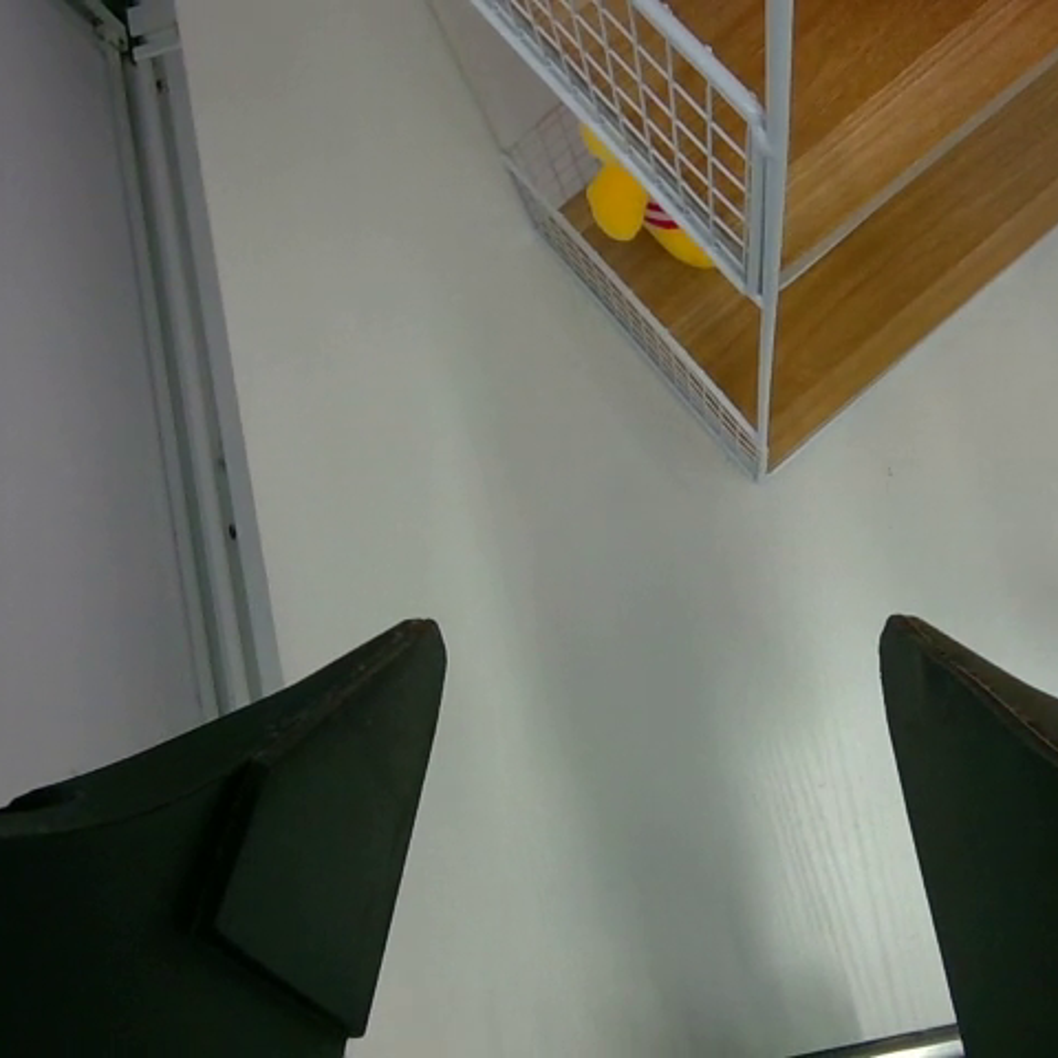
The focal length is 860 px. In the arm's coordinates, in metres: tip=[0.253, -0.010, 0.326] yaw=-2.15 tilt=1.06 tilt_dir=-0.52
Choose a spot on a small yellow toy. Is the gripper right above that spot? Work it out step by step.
Small yellow toy: pixel (620, 199)
Where the gripper would land: (727, 677)
Gap right in the image ≈ -0.043 m
Gap up in the image ≈ 0.217 m
Image right, in the arm's axes = (cos(yaw), sin(yaw)) = (cos(-2.15), sin(-2.15)) = (-0.547, -0.837)
Image up, in the arm's axes = (-sin(yaw), cos(yaw)) = (0.837, -0.547)
Move = gap right × image right + gap up × image up = -0.043 × (-0.547, -0.837) + 0.217 × (0.837, -0.547) = (0.205, -0.083) m
Goal = tip + move = (0.253, -0.010) + (0.205, -0.083) = (0.458, -0.093) m
Distance to move = √(0.205² + (-0.083)²) = 0.221 m
Lined up (within 0.02 m)? 0.221 ≥ 0.02, so no
